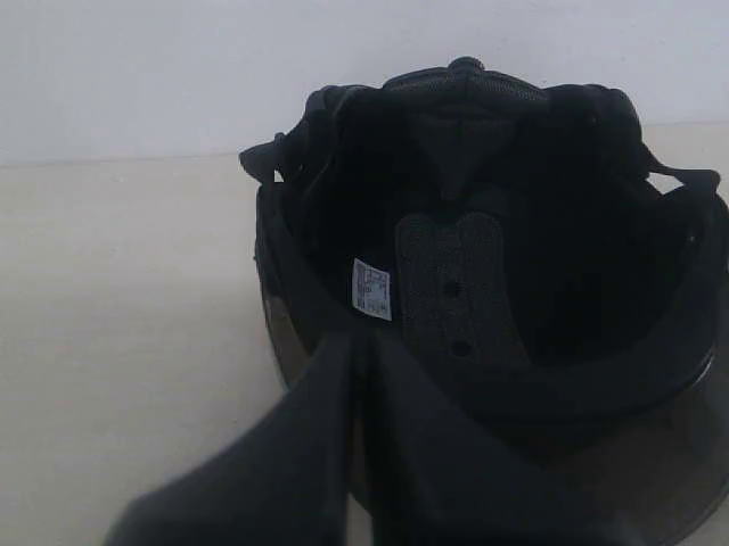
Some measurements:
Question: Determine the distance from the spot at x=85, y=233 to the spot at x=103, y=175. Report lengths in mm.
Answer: Estimated: 126 mm.

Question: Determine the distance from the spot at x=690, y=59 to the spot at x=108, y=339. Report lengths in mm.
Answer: Estimated: 695 mm.

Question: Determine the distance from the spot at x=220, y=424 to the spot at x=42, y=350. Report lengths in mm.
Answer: Estimated: 151 mm.

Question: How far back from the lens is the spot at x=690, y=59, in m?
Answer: I'd estimate 0.673 m.

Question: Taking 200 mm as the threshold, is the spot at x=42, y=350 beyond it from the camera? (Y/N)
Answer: Y

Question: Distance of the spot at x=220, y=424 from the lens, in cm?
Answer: Somewhere near 33.5 cm.

